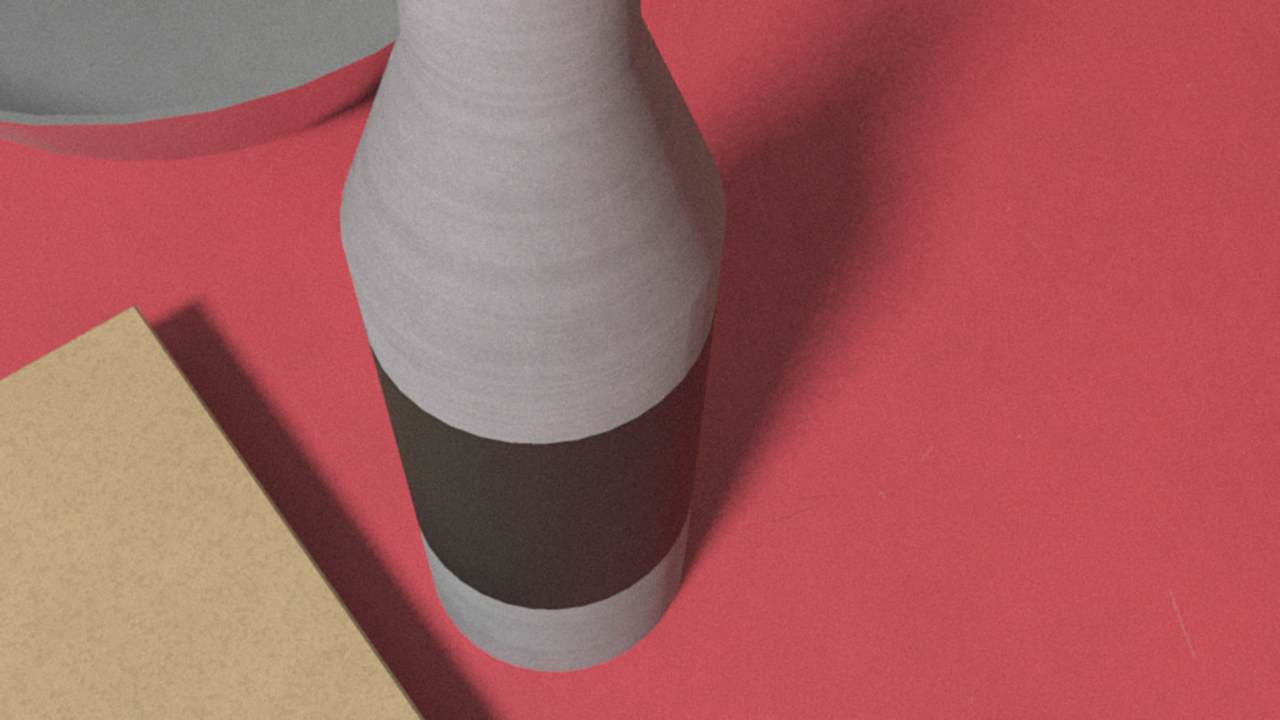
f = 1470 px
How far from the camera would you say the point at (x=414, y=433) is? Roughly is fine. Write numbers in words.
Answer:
Twenty-five centimetres.
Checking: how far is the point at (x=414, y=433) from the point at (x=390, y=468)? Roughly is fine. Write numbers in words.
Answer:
Eleven centimetres.
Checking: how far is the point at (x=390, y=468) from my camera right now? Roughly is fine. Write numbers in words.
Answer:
Thirty-six centimetres.
